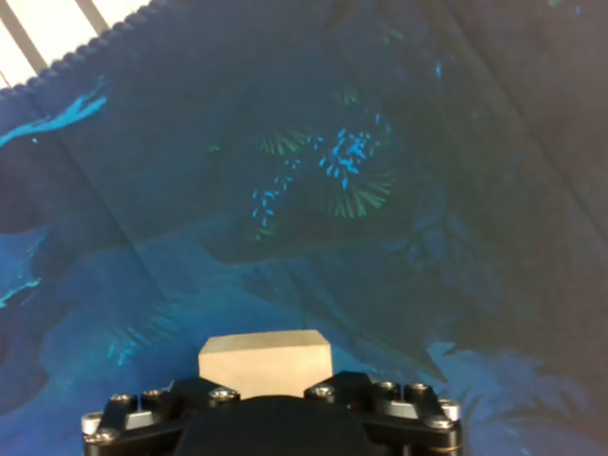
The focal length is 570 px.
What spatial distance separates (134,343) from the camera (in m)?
0.303

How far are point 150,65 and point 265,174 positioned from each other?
88mm

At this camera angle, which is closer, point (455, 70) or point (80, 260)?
point (80, 260)

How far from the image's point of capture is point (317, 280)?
1.031 feet

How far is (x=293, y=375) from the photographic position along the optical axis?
0.241 m

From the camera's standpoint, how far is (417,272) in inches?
12.56

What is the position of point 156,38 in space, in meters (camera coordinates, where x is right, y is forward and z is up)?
(-0.083, 0.319, 0.106)

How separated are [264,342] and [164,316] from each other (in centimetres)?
8.4

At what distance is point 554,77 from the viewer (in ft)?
1.098

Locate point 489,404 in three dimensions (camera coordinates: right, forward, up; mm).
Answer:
(101, 316, -96)

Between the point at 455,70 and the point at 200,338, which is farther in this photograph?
the point at 455,70

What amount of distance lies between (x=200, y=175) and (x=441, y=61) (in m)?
0.150

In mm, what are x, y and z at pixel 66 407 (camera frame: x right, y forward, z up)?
(-126, 298, -95)

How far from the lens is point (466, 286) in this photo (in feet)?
1.051

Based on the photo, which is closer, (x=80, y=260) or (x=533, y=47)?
(x=80, y=260)

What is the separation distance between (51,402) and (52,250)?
0.081m

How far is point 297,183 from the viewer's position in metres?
0.318

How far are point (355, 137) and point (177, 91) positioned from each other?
10.2 centimetres

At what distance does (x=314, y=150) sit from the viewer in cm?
32.0

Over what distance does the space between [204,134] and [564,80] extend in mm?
206

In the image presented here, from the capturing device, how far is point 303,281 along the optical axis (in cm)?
31.4
